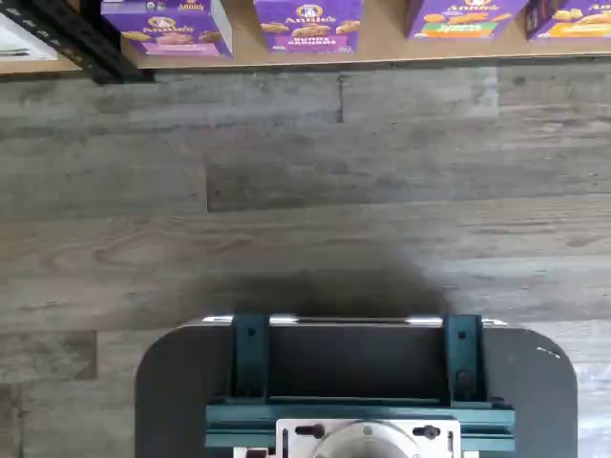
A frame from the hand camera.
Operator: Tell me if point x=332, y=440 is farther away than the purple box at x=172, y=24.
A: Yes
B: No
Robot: B
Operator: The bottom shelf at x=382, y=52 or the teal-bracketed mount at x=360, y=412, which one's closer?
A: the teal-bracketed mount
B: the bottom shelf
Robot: A
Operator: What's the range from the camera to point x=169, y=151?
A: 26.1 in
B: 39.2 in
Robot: B
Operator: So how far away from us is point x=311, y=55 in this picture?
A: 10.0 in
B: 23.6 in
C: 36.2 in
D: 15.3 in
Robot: C
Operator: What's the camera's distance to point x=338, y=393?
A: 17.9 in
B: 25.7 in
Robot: B
